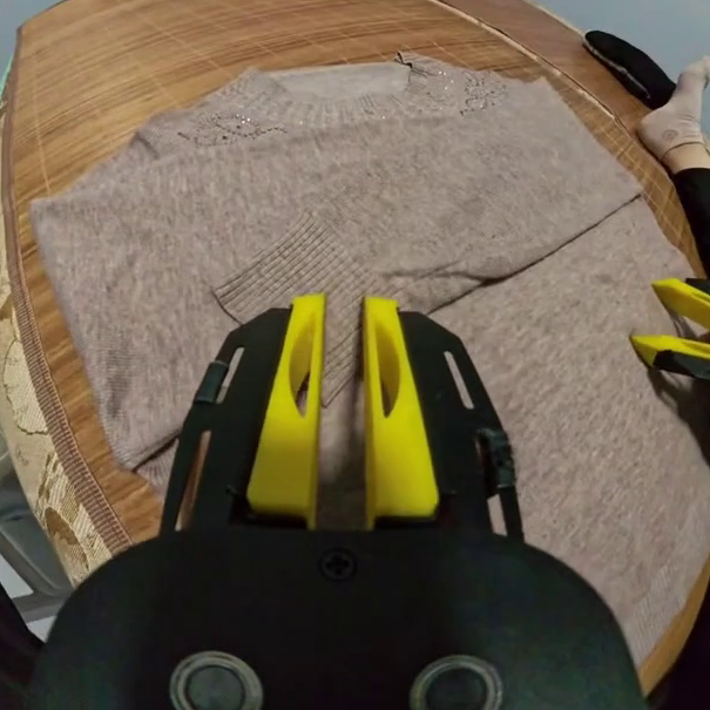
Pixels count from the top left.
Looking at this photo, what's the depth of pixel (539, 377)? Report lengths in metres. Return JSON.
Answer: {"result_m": 0.224}
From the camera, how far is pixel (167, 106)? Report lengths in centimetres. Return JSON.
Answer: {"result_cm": 24.7}
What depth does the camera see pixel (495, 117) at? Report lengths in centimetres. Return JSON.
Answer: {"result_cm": 31.0}
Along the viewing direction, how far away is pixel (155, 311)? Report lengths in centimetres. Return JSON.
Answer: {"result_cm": 18.0}
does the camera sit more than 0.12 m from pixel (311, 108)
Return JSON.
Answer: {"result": true}
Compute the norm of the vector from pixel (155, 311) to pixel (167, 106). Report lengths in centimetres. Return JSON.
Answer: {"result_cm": 25.1}
